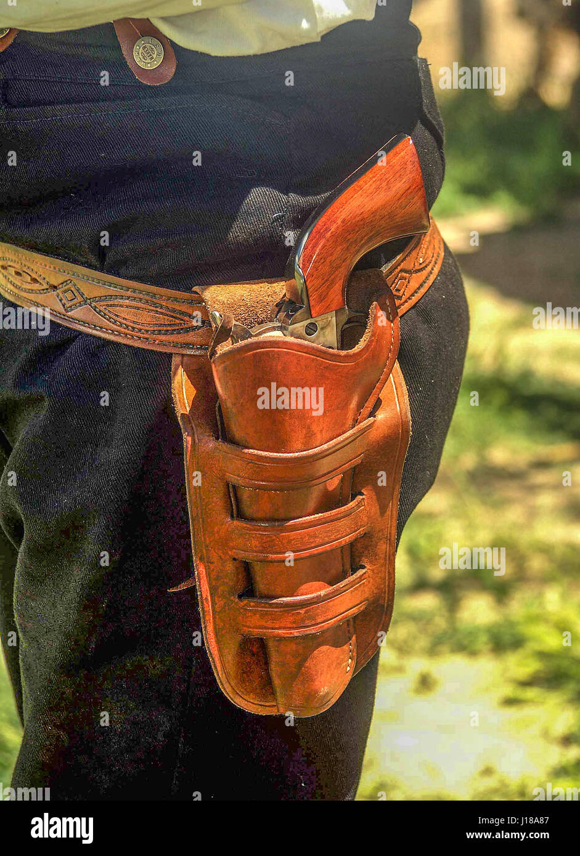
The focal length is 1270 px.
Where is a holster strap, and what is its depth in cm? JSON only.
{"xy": [298, 533], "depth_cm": 70.8}
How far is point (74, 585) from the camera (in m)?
0.729
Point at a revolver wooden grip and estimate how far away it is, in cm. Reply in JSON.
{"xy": [360, 223], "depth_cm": 70.9}
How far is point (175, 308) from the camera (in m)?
0.712
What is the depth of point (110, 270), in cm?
72.0
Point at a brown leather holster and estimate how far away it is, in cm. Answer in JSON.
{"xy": [300, 499], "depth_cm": 71.1}
